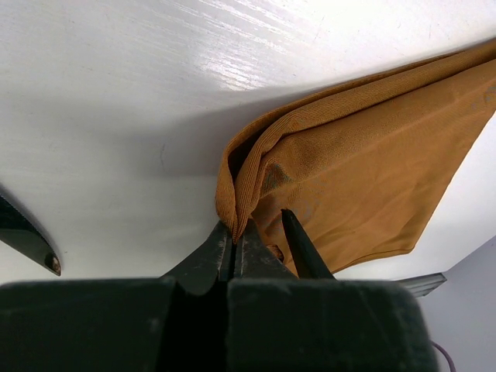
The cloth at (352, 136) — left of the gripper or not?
no

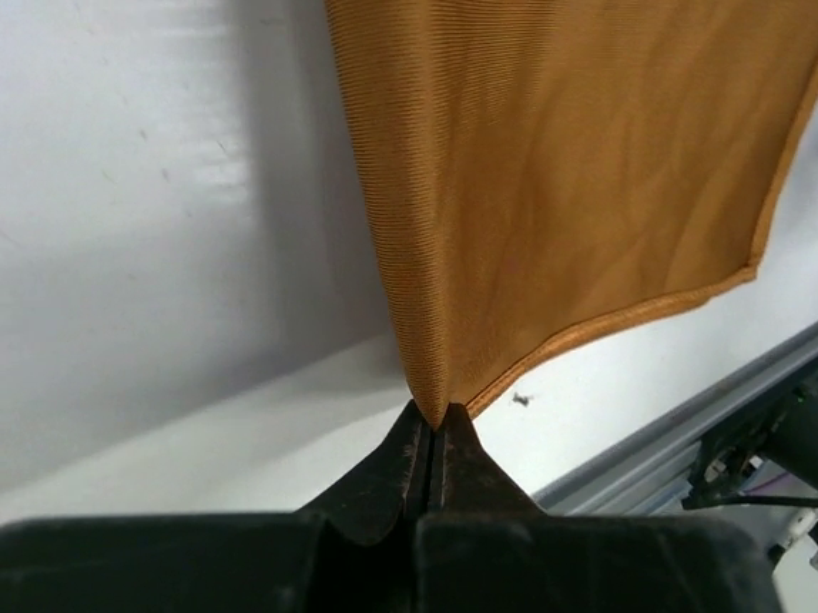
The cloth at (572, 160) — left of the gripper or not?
no

